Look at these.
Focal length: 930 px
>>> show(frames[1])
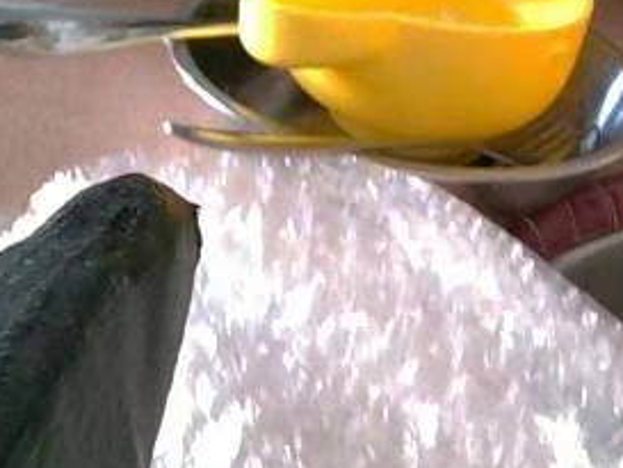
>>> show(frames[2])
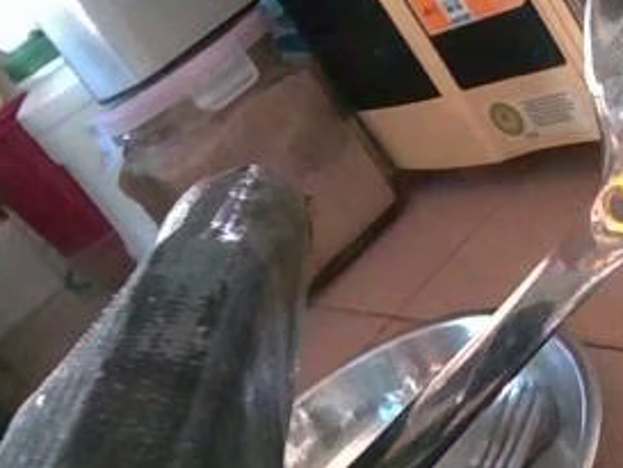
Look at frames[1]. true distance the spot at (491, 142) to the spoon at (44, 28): 14 centimeters
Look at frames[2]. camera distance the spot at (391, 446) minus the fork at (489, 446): -21 centimeters
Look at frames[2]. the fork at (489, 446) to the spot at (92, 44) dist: 32 centimeters
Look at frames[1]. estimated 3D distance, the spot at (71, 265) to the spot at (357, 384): 10 centimeters
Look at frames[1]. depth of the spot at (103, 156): 29 centimeters
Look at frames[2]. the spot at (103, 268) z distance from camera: 77 centimeters
